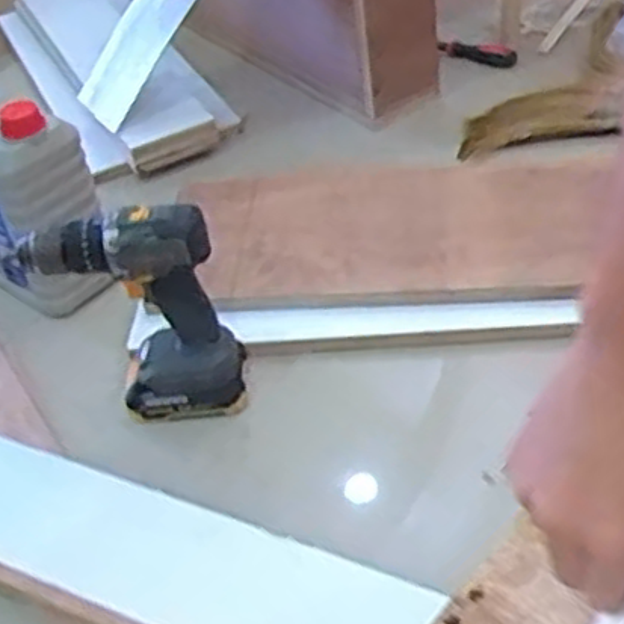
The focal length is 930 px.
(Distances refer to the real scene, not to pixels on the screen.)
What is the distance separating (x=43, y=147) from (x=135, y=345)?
0.723 ft

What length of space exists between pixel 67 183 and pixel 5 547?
38.2 centimetres

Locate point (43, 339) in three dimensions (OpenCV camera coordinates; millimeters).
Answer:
(-295, 30, 1020)

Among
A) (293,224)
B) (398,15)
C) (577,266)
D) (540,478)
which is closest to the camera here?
(540,478)

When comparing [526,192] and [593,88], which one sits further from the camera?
[593,88]

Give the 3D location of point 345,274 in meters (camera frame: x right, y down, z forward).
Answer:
(0.035, -0.040, 0.972)

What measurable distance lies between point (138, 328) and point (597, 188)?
542 mm

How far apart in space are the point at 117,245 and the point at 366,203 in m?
0.369

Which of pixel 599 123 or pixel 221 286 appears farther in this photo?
pixel 599 123

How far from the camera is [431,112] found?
4.207 feet

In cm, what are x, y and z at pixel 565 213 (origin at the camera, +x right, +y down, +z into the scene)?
(28.4, -11.0, 103.2)

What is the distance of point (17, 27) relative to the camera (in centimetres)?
167.6

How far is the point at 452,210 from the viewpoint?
1050 millimetres

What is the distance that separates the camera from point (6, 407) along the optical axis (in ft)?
3.084

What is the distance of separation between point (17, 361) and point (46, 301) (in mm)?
83

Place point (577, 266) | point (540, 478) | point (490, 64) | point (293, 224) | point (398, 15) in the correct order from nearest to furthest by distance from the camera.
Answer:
point (540, 478) → point (577, 266) → point (293, 224) → point (398, 15) → point (490, 64)

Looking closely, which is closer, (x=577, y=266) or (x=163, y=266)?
(x=163, y=266)

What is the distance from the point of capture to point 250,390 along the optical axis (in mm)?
925

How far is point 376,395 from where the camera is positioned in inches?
36.90

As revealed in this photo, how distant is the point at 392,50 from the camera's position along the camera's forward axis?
46.62 inches

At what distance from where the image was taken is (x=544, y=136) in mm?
1152

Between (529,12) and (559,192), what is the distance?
0.559 m

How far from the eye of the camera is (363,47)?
1161 millimetres
